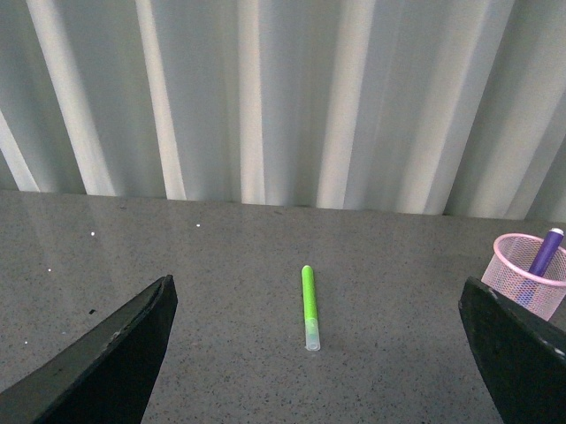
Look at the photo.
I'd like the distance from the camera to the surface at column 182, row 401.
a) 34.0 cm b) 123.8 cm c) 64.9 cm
a
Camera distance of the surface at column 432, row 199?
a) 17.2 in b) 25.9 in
b
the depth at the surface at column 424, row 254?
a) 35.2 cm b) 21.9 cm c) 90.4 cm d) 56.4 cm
d
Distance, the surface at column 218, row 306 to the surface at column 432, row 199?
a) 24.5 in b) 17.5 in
b
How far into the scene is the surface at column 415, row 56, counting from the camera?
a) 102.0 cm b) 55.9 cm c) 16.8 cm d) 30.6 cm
b
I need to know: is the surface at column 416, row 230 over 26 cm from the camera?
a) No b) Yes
b
